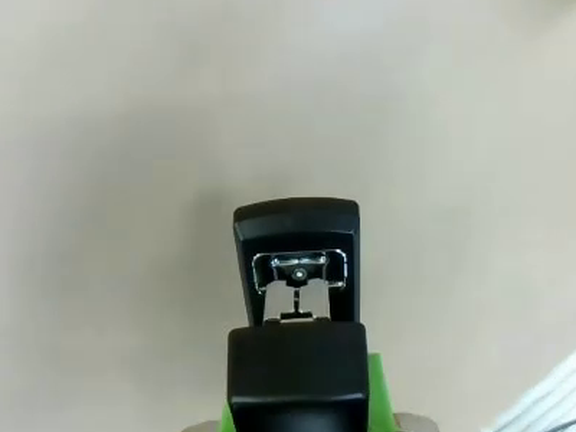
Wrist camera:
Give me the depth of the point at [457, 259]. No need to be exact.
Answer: 22 cm
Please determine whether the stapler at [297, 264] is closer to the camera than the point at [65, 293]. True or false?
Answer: true
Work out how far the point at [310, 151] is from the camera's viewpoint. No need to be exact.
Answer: 19 cm
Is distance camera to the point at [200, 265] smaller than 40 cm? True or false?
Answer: true
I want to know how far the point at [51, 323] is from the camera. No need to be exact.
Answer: 19 cm
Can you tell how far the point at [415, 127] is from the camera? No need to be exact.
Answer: 19 cm
